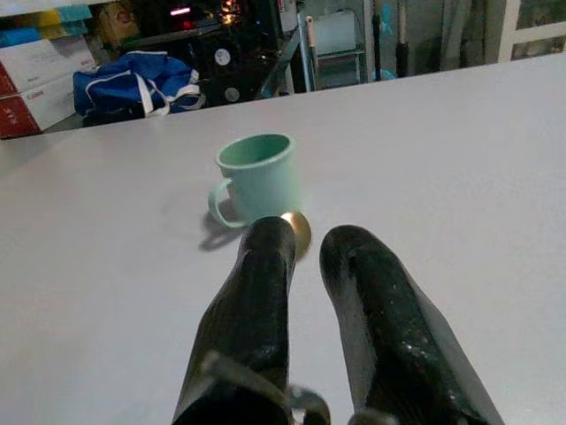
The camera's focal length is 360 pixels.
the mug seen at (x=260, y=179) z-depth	13 inches
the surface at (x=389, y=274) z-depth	3 inches
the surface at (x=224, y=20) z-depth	49 inches
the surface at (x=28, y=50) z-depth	38 inches
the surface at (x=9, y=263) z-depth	16 inches
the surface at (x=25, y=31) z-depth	38 inches
